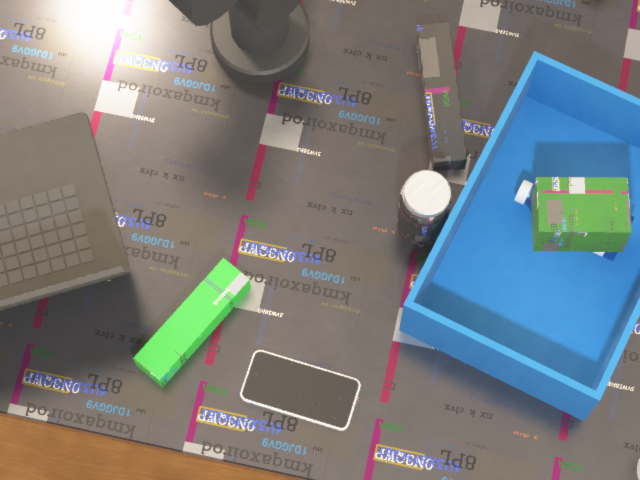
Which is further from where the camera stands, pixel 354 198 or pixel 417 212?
pixel 354 198

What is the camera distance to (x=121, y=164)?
2.04 meters

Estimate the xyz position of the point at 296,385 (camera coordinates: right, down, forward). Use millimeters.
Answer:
(-30, 184, 1937)

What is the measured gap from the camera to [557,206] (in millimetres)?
1880

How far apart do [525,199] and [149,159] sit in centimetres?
50.1

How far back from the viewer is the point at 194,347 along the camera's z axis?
194.5 cm

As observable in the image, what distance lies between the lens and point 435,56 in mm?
2051

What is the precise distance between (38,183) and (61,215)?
0.06 m

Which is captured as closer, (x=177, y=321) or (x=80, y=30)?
(x=177, y=321)

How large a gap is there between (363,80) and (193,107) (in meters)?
0.23

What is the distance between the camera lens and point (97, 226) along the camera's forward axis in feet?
6.57

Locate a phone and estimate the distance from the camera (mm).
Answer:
(300, 390), 1935 mm

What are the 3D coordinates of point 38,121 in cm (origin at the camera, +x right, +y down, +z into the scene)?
(-38.0, -16.0, 206.2)

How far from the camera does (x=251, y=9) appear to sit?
1871 mm

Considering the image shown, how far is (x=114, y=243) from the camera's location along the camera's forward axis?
78.51 inches

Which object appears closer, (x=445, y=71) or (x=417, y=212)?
(x=417, y=212)

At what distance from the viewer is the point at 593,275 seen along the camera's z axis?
78.23 inches

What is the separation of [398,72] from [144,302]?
0.47 meters
